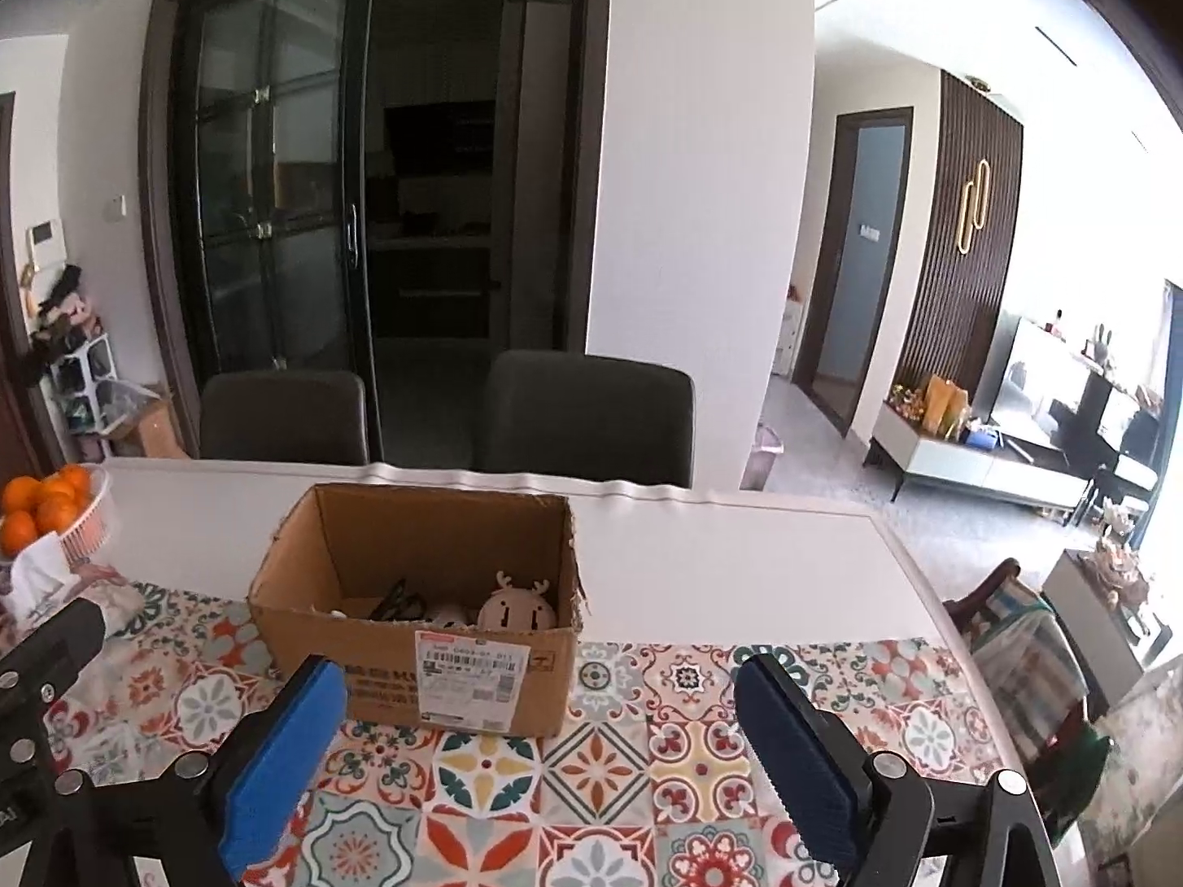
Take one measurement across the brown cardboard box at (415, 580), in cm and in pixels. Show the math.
True size ≈ 20.2 cm
Edge pixels: (406, 724), (422, 488)
Size in pixels = √((422 − 406)² + (724 − 488)²) = 237 px
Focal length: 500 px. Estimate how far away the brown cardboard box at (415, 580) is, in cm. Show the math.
Depth = focal length × true size / size in pixels = 500 × 20.2 / 237 = 42.6 cm
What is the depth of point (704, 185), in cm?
110.8
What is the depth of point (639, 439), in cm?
85.6
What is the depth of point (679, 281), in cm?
129.1
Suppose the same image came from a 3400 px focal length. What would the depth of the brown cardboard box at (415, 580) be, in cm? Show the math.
Depth = focal length × true size / size in pixels = 3400 × 20.2 / 237 = 289.8 cm
